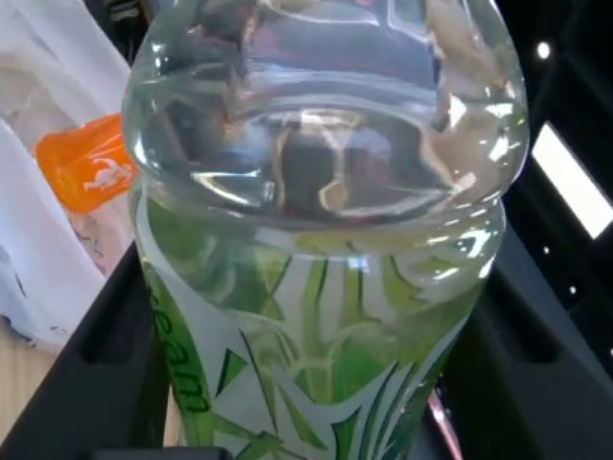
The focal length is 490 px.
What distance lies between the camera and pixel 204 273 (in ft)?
0.25

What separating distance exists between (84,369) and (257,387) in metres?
0.03

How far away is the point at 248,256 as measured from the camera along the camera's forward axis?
73 mm

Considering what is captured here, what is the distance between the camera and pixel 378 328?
3.06 inches

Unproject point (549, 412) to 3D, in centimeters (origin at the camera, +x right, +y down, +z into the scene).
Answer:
(3.4, 2.6, 7.2)

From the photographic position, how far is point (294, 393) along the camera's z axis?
0.271 feet

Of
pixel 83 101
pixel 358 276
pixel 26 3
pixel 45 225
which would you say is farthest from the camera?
pixel 83 101

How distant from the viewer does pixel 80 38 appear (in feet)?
1.29

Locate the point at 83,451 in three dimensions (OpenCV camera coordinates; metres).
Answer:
(-0.029, 0.029, 0.061)

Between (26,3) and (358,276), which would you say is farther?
(26,3)

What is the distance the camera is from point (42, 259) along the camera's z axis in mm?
276

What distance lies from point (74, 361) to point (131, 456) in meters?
0.02

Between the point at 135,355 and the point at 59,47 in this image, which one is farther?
the point at 59,47

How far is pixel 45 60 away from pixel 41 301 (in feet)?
0.79

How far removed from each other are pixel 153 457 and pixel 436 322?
0.05 m

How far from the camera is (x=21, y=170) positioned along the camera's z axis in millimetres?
266

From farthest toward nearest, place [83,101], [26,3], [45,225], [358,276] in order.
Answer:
[83,101] → [26,3] → [45,225] → [358,276]

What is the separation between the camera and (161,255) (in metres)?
0.08

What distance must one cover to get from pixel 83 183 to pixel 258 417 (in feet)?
1.10

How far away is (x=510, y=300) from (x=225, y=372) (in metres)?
0.05

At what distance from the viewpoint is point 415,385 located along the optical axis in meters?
0.09

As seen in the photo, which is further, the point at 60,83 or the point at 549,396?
the point at 60,83

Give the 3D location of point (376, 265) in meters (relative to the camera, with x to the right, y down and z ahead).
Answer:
(0.010, 0.005, 0.075)
